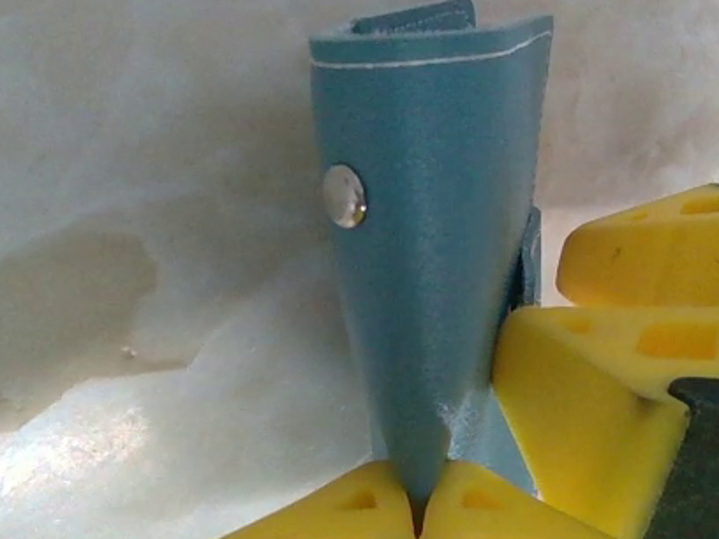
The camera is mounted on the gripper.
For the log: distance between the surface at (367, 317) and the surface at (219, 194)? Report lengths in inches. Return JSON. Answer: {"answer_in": 1.7}
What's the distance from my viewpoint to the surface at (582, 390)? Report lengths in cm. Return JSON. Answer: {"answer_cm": 8.9}
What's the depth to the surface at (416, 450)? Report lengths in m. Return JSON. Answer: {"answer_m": 0.085}
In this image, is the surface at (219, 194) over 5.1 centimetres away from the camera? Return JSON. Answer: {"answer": true}
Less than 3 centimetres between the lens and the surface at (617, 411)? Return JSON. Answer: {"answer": false}
